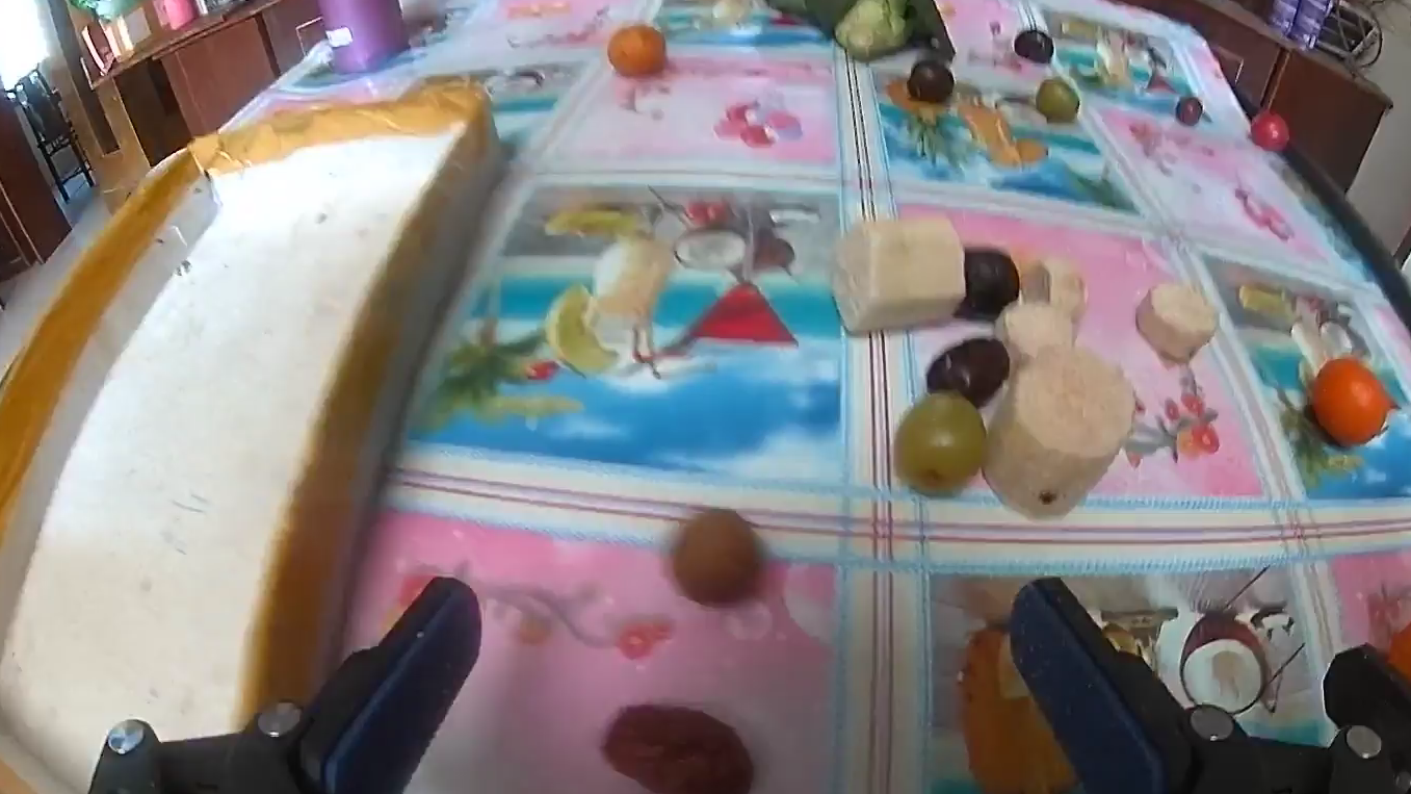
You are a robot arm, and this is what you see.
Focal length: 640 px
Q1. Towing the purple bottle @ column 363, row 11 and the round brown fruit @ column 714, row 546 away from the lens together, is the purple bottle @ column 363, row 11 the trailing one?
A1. no

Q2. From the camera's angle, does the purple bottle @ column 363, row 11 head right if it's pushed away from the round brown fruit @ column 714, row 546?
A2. no

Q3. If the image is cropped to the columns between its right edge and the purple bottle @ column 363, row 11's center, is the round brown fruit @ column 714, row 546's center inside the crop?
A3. yes

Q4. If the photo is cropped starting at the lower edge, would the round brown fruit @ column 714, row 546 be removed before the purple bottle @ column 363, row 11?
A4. yes

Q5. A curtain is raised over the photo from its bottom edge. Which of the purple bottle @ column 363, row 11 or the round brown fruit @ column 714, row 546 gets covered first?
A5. the round brown fruit

